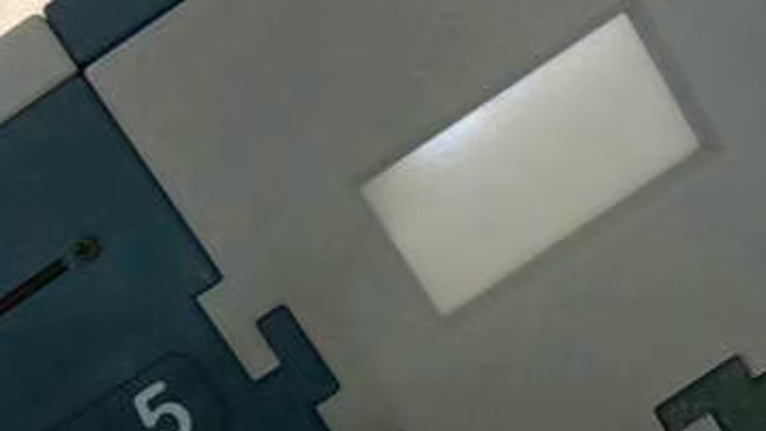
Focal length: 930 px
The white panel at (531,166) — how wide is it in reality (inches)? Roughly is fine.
1

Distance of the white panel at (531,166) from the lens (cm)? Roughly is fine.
14

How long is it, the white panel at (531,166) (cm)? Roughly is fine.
5

